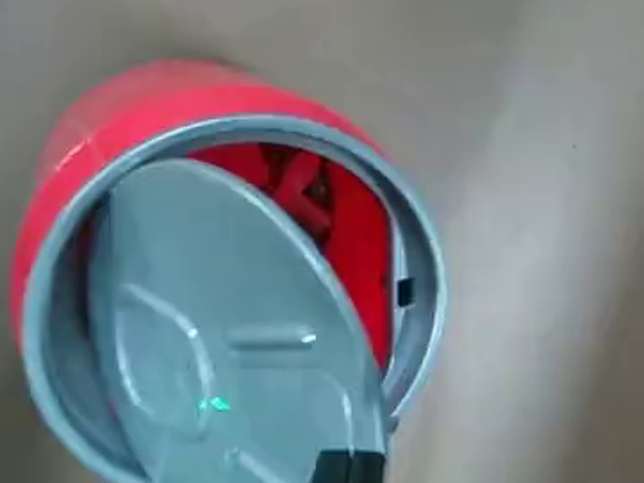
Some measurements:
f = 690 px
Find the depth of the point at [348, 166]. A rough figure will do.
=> The point at [348, 166] sits about 27 cm away.
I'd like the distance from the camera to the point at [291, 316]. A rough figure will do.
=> Estimated at 20 cm.
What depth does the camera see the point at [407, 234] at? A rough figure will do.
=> The depth is 30 cm.
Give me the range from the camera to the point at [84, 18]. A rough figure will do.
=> Approximately 42 cm.
